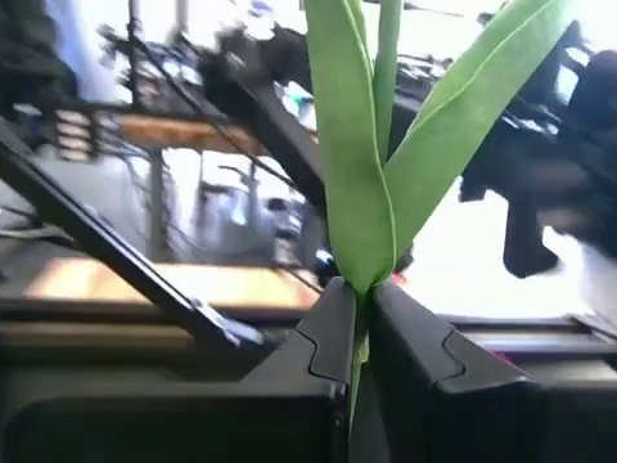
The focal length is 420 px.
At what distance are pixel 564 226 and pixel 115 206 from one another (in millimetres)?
1501

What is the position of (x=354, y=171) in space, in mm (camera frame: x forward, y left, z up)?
(102, -11, 15)

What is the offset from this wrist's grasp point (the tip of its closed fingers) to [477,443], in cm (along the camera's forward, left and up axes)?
(-6.1, -0.4, -0.7)

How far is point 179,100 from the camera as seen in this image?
1430mm

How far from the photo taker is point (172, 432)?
35mm

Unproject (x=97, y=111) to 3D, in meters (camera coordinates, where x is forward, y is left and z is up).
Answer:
(1.358, 0.676, 0.386)

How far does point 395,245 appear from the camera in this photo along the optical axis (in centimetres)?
10.5

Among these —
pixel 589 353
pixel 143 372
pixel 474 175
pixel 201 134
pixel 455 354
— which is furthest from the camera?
pixel 201 134

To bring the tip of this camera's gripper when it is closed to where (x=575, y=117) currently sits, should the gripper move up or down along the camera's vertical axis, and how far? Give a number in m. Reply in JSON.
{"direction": "up", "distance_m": 0.089}

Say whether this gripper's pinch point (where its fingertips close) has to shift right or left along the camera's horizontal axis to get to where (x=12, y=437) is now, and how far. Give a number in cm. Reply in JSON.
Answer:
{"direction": "left", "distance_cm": 4.0}

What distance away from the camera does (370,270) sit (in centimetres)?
10.5

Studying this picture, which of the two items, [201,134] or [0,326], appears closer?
[0,326]

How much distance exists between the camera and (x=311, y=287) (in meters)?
0.562

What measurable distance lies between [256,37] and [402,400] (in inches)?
17.14

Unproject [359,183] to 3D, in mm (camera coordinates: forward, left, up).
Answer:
(102, -13, 12)

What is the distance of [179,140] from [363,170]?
4.528 feet

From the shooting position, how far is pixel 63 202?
34.0 cm

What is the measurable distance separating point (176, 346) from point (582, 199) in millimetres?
368

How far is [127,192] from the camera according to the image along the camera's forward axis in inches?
58.08

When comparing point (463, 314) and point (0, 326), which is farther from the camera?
point (463, 314)

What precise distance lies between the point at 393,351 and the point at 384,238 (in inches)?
1.32

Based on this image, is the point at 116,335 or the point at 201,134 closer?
the point at 116,335

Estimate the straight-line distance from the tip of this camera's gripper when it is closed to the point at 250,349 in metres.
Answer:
0.335

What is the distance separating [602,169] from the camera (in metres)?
0.232

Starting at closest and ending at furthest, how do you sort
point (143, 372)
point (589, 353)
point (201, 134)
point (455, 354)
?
1. point (455, 354)
2. point (143, 372)
3. point (589, 353)
4. point (201, 134)

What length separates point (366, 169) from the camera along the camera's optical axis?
0.101m

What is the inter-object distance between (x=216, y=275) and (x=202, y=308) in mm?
168
